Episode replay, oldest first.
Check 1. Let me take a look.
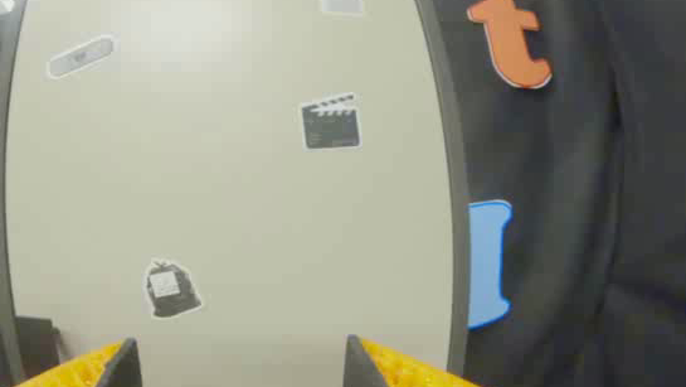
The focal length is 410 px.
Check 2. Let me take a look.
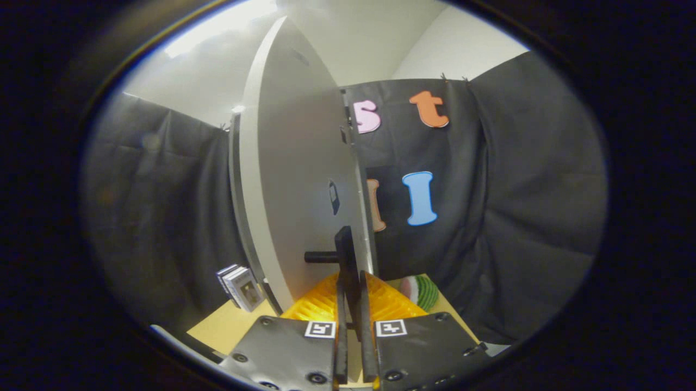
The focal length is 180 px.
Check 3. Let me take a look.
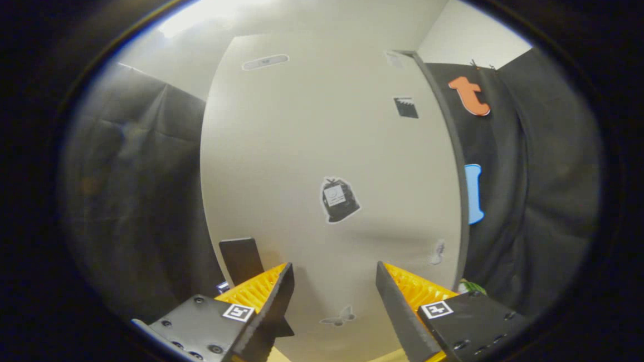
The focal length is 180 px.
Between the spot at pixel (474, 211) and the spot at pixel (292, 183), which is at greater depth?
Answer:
The spot at pixel (474, 211)
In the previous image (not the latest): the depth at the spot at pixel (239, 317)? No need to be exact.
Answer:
37 centimetres
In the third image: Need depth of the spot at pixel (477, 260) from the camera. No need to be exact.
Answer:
55 centimetres
